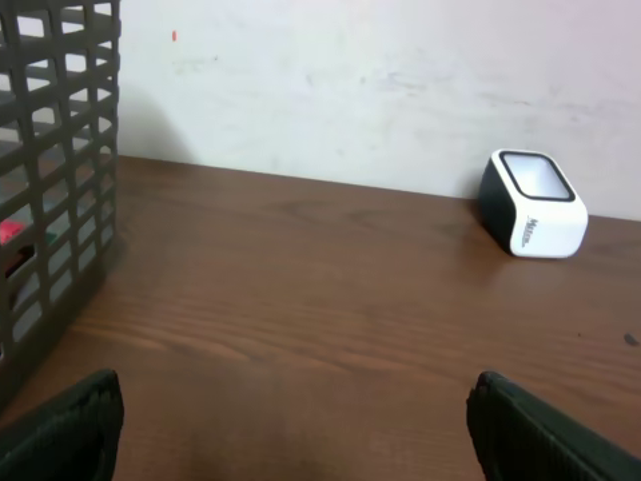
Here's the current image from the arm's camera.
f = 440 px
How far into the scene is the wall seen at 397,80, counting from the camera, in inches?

Approximately 21.9 in.

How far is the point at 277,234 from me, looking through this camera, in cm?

Approximately 47.7 cm.

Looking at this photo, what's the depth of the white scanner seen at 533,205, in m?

Approximately 0.483 m.

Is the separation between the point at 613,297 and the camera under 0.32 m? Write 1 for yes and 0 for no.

0

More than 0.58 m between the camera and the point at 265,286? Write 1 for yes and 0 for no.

0

